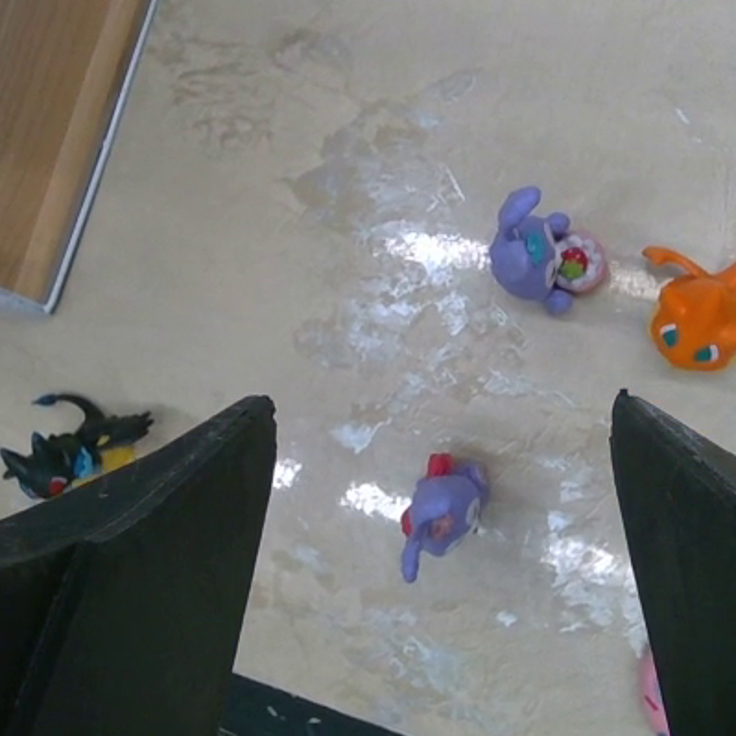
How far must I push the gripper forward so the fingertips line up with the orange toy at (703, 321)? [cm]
About 9.4 centimetres
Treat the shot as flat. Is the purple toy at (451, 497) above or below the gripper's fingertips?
Below
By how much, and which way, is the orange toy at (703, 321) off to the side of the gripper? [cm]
Right by 9.9 centimetres
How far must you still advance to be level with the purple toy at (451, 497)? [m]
About 0.046 metres
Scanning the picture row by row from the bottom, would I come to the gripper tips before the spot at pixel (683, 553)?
No
